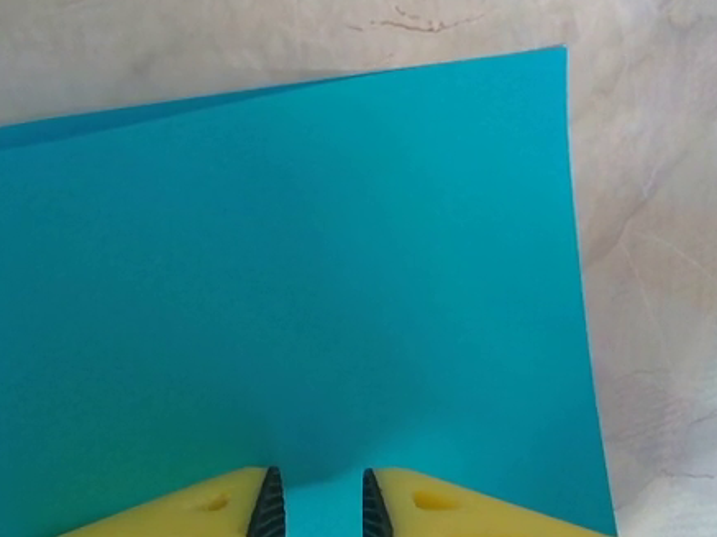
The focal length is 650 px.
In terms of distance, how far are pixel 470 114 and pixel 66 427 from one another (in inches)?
2.63

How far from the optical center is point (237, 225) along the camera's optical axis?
0.242ft

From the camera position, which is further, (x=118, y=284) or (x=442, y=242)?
(x=442, y=242)

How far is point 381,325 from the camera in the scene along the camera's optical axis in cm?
9.3

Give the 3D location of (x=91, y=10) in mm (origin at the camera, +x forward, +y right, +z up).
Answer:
(59, -25, 25)

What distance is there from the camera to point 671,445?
0.188m

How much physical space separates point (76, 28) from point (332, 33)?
3.0cm

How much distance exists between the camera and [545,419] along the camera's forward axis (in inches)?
5.10

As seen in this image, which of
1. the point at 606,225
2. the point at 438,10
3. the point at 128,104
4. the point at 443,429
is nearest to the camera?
the point at 128,104

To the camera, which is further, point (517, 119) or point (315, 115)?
point (517, 119)

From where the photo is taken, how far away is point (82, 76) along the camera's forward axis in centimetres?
6.0

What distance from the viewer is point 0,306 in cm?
6.0

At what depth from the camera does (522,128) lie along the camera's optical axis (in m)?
0.101

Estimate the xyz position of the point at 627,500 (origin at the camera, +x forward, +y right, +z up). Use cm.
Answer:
(18.0, 7.3, -6.3)

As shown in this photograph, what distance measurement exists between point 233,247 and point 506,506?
0.044 metres

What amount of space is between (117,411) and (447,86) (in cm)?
6.0

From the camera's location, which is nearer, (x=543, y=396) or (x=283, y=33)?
(x=283, y=33)

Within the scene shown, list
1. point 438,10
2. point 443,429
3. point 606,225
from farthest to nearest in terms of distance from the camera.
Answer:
point 606,225, point 443,429, point 438,10

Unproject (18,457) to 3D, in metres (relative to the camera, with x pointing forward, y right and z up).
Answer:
(0.065, -0.036, -0.020)

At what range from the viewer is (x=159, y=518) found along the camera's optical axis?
71 mm

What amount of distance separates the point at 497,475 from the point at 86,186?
9.5cm

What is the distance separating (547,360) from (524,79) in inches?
2.09

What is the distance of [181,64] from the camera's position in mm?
66
